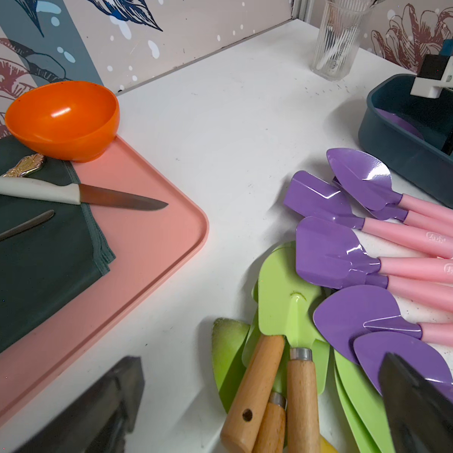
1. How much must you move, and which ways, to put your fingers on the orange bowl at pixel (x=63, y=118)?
It needs 25 cm left, 5 cm up and 28 cm forward.
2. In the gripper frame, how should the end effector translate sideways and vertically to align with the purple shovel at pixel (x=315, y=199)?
The in-plane displacement from the gripper axis to the purple shovel at pixel (x=315, y=199) amounts to 7 cm right and 3 cm down.
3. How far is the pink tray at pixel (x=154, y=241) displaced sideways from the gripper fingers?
Best guess: 12 cm left.
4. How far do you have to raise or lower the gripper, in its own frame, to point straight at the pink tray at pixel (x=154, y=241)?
In the end effector's frame, the vertical correction needed to align with the pink tray at pixel (x=154, y=241) is 5 cm down.
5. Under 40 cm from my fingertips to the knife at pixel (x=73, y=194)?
Yes
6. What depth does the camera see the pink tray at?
About 28 cm.
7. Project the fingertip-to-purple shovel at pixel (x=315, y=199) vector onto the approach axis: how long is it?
23 cm ahead.
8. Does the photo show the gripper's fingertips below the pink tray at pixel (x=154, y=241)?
Yes.
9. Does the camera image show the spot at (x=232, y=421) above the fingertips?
No.
